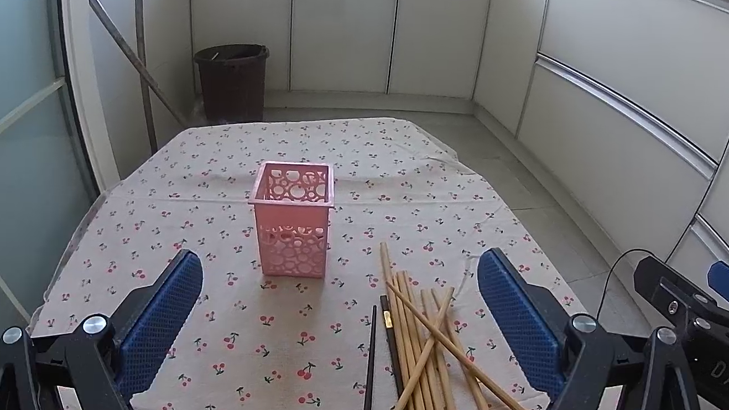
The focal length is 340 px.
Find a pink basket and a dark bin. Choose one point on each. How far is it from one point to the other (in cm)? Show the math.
Pink basket: pixel (291, 240), depth ≈ 32.2 cm
Dark bin: pixel (232, 71), depth ≈ 100.9 cm
Difference in the image plane ≈ 46.0 cm
Depth difference = 100.9 - 32.2 = 68.7 cm
Straight-line distance = √(difference in the image plane² + depth difference²) = √(46.0² + 68.7²) = 82.7 cm
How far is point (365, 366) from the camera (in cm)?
26.1
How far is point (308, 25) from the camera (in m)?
1.226
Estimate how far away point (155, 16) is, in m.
0.849
